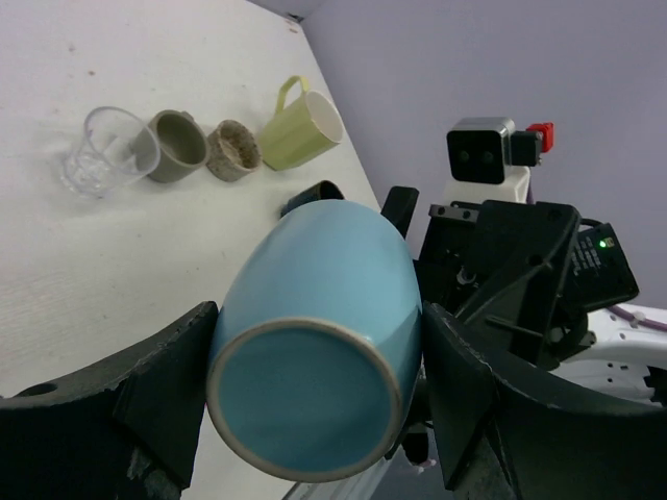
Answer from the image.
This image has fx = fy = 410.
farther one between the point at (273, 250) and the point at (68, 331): point at (68, 331)
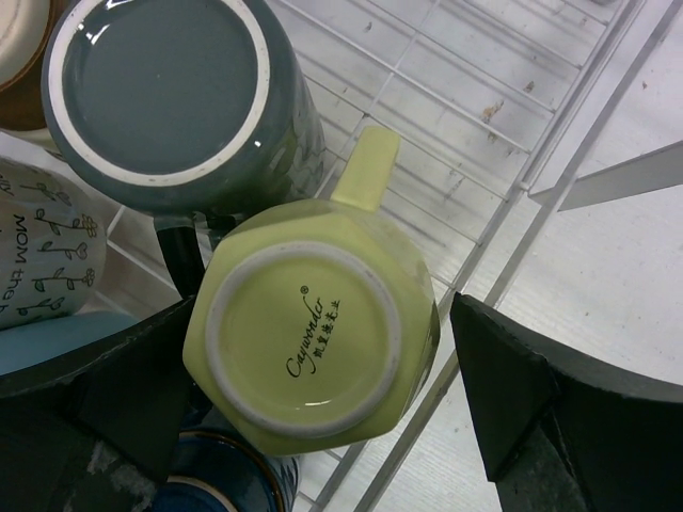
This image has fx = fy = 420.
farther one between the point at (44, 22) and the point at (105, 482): point at (44, 22)
